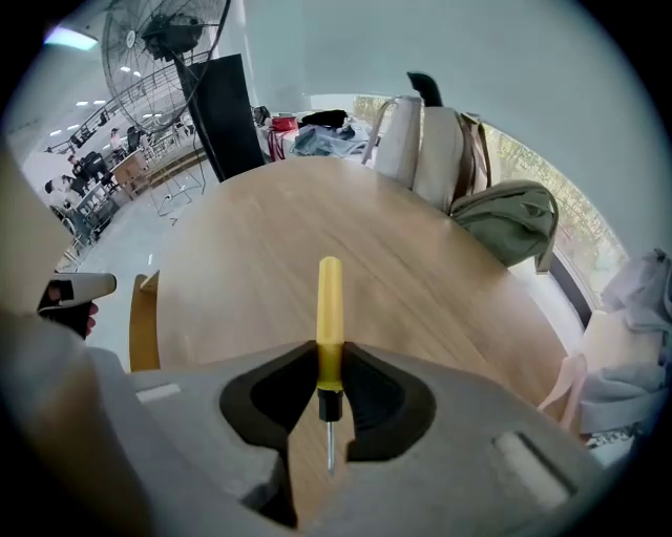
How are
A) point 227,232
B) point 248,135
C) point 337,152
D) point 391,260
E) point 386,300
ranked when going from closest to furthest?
1. point 386,300
2. point 391,260
3. point 227,232
4. point 337,152
5. point 248,135

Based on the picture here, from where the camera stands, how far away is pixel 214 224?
25.2cm

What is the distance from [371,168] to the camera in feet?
1.184

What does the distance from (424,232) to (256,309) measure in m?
0.260

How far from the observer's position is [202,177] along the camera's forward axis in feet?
4.931

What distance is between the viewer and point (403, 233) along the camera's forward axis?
0.224 metres

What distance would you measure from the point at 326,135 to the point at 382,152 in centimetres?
31.2

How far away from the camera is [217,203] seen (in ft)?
0.961

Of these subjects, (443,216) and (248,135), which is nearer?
(443,216)

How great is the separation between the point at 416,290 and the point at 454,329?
0.063 m

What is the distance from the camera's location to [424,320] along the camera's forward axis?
0.151 m

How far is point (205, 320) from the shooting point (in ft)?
0.505

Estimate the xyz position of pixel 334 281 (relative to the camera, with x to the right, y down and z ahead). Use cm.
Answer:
(0.2, 1.3, 12.4)

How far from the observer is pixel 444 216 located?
251 millimetres

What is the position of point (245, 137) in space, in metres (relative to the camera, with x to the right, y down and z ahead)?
(-0.683, -1.013, 0.959)

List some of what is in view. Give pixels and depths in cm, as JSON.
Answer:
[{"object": "slim screwdriver", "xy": [329, 303], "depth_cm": 11.7}]

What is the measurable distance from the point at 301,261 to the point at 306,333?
8.8cm

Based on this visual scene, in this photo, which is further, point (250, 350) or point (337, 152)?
point (337, 152)
